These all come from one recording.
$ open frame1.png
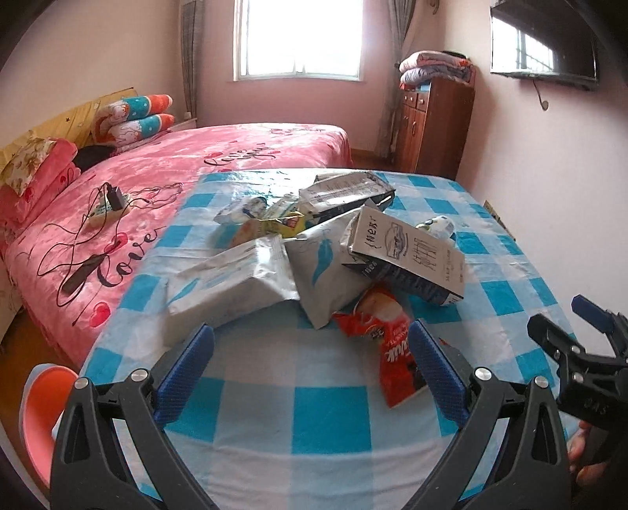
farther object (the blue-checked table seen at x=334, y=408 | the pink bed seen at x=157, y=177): The pink bed
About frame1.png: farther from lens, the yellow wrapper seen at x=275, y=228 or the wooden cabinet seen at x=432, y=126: The wooden cabinet
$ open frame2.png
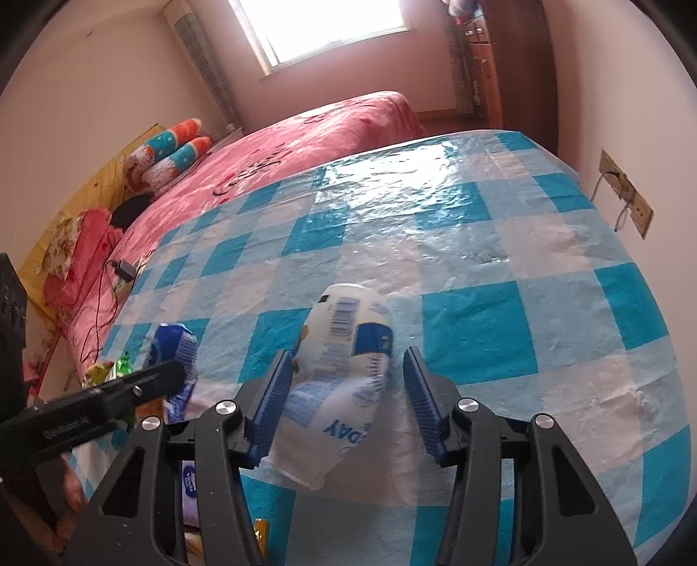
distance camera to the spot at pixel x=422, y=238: 17.9 cm
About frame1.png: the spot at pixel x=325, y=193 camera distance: 30.0 cm
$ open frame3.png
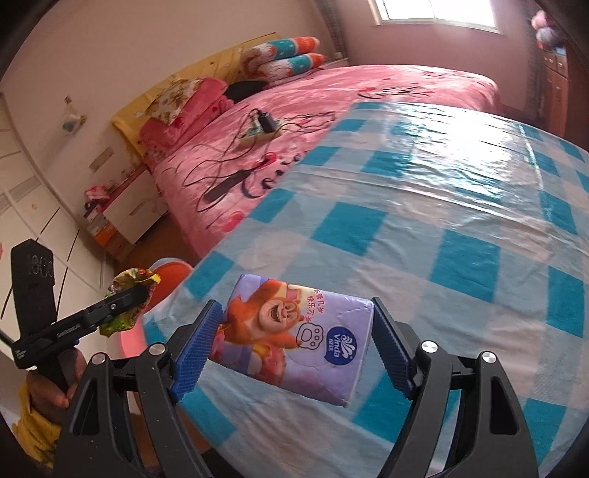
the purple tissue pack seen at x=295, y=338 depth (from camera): 9.4 cm
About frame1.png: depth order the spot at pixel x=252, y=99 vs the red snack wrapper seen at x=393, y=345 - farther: The spot at pixel x=252, y=99
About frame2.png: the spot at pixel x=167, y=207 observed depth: 106.4 cm
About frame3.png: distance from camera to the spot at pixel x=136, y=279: 17.4 cm
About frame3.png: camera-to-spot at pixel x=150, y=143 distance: 133.4 cm
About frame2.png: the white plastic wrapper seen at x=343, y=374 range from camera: 10.4 cm
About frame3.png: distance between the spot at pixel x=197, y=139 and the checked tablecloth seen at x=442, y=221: 141.7 cm
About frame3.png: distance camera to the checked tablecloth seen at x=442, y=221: 17.3 cm
